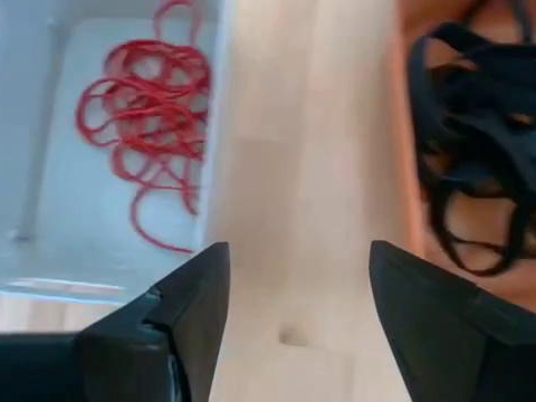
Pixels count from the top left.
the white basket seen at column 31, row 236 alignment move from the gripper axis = left 160 mm, down 50 mm
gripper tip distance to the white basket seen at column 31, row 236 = 205 mm
